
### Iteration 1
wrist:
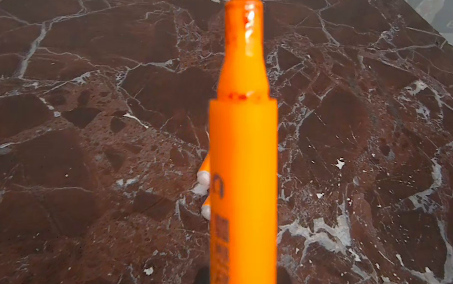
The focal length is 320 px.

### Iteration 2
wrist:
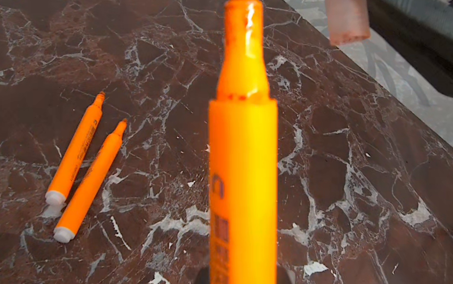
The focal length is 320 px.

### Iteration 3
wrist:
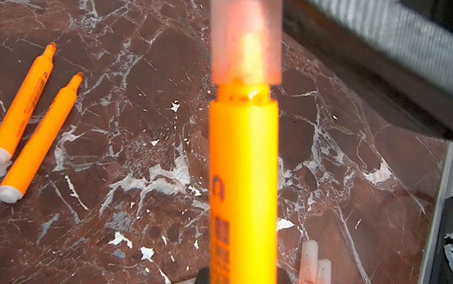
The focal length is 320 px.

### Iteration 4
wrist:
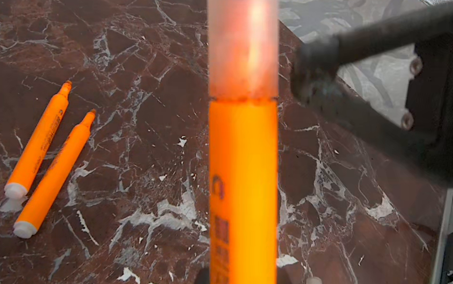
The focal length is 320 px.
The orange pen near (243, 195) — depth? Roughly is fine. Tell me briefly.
The camera is 0.07 meters from the orange pen near (243, 195).

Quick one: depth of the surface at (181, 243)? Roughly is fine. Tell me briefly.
About 0.30 meters from the camera.

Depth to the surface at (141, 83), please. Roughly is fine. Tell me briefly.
Close to 0.39 meters.

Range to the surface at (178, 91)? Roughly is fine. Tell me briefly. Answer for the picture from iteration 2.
Roughly 0.40 meters.

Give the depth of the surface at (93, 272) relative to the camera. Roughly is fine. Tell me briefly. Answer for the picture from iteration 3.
The surface at (93, 272) sits about 0.24 meters away.

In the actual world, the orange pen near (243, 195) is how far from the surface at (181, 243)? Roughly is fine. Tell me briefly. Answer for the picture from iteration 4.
Roughly 0.25 meters in a straight line.

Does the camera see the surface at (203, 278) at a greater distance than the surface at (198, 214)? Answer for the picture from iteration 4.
No.

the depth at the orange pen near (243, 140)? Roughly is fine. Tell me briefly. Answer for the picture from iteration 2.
0.06 meters or so.

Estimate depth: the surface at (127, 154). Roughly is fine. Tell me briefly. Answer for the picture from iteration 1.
Its depth is about 0.30 meters.

